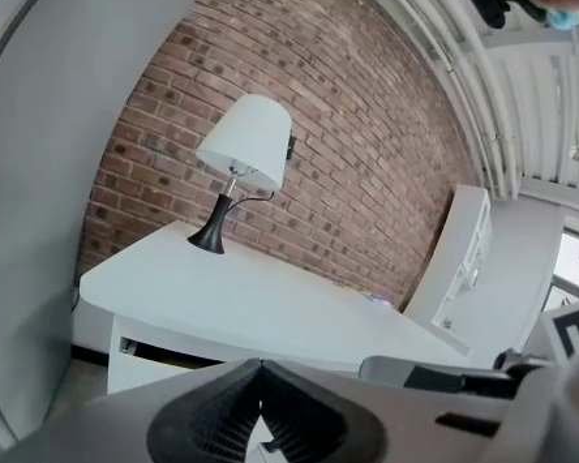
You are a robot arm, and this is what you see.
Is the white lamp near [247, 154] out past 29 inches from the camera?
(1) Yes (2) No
(2) No

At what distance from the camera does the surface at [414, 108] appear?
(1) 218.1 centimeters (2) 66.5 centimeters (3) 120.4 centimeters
(3) 120.4 centimeters

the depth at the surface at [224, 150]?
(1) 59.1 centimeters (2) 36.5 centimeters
(2) 36.5 centimeters

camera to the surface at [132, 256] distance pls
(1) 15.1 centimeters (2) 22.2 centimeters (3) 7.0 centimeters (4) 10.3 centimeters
(2) 22.2 centimeters

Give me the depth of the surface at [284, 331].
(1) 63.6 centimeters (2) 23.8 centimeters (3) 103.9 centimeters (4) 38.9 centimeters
(2) 23.8 centimeters

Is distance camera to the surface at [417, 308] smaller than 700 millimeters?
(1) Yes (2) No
(2) No

